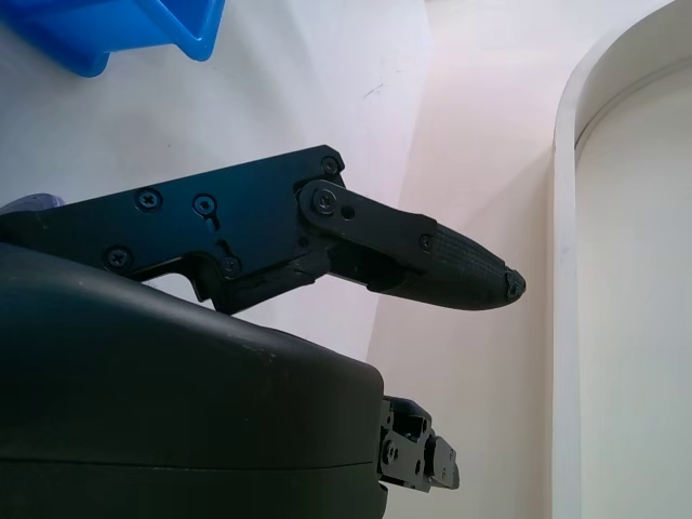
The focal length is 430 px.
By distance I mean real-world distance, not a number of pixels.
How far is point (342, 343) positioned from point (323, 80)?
12.01 inches

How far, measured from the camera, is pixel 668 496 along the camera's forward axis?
491 mm

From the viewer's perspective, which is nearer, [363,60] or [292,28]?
[292,28]

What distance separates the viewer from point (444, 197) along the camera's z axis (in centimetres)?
72.1

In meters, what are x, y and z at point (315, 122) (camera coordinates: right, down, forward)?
(-0.037, -0.129, 0.398)

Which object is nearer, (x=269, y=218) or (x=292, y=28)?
(x=269, y=218)

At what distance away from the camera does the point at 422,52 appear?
68.1 centimetres

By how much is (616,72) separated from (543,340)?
442 millimetres

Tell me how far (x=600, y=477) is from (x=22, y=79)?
2.172 ft

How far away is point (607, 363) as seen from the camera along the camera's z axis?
22.37 inches

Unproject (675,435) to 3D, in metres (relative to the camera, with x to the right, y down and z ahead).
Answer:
(0.388, 0.212, 0.511)

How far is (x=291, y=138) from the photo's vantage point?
1.204 ft

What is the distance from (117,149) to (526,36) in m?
0.825

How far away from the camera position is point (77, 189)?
0.203 metres

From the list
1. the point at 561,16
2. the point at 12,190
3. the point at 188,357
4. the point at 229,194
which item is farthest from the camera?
the point at 561,16

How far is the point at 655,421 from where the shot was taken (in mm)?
523

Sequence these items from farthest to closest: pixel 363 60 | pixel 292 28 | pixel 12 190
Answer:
pixel 363 60 → pixel 292 28 → pixel 12 190

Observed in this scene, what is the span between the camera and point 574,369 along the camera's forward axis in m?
0.464

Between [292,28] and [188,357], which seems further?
[292,28]

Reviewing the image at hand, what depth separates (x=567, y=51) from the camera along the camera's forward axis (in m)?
0.757

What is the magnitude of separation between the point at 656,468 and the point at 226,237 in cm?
62.7

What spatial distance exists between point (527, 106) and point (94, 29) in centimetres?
72.2

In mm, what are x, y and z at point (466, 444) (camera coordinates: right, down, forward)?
(147, 243, 558)
